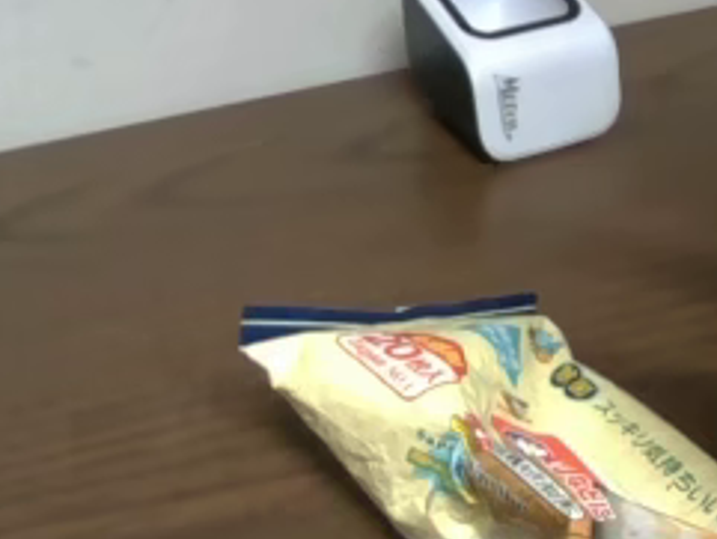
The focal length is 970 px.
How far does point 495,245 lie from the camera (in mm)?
449

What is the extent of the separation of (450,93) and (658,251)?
155 millimetres

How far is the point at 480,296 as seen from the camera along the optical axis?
0.42 meters

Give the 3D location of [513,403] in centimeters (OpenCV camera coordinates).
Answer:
(5.0, 4.2, 30.5)

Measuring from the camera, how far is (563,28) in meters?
0.49

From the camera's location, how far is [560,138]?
51.2 centimetres

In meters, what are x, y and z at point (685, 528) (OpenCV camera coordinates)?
(0.080, 0.063, 0.232)

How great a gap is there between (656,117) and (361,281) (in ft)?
0.72

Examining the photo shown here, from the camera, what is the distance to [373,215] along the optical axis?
48.4cm

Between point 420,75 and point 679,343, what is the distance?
26.0cm

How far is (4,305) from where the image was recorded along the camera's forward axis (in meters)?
0.45

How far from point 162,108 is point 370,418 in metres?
0.37

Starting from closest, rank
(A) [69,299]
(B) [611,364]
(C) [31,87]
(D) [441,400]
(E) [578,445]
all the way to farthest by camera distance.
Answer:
(D) [441,400] → (E) [578,445] → (B) [611,364] → (A) [69,299] → (C) [31,87]

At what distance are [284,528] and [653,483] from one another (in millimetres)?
120

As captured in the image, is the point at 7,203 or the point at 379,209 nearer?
the point at 379,209

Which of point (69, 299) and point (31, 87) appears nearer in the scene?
point (69, 299)

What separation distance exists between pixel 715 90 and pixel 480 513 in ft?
1.27

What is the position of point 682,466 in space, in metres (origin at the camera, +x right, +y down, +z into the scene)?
(0.099, 0.060, 0.287)

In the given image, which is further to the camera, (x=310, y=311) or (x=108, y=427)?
(x=108, y=427)

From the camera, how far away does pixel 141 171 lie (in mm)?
551

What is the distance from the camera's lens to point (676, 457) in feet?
0.95

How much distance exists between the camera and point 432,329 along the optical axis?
0.31 m

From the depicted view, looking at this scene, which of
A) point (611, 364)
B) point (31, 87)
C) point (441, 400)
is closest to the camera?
point (441, 400)
